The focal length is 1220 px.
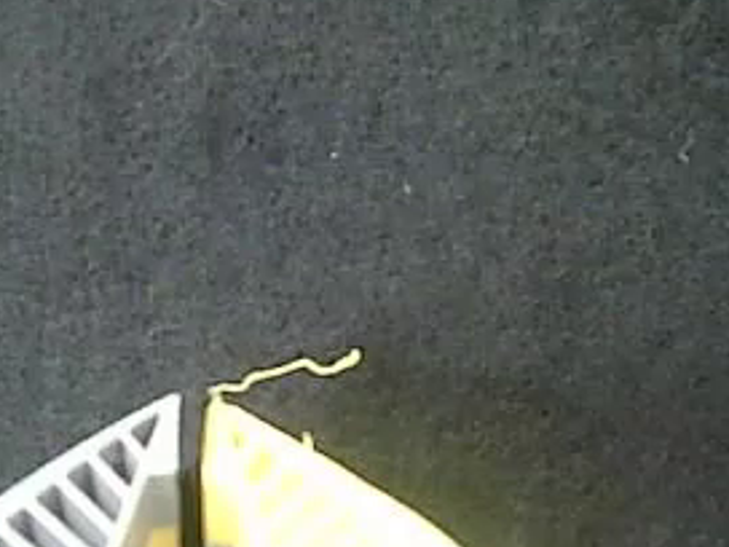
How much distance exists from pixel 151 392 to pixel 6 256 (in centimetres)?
2.6

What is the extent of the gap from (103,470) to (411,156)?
56 mm

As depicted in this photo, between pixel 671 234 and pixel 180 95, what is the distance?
6.1 centimetres

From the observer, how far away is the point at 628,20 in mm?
147

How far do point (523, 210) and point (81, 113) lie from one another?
0.057 meters

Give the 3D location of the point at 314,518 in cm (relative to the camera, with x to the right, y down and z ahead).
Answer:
(-0.4, 2.2, 11.0)

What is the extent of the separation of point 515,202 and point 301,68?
0.031 metres

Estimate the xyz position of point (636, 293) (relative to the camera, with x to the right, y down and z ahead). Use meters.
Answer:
(0.031, 0.002, 0.142)

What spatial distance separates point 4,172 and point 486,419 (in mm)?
68

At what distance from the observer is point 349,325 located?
145 millimetres

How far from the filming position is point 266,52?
0.151m

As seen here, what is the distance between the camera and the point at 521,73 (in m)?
0.147

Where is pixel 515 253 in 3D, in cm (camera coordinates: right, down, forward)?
(1.8, -0.2, 14.4)

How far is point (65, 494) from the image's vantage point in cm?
11.1

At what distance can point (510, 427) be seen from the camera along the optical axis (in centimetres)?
14.1

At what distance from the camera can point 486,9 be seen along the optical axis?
14.9cm

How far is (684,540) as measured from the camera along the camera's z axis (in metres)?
0.138

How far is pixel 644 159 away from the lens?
14.4 cm
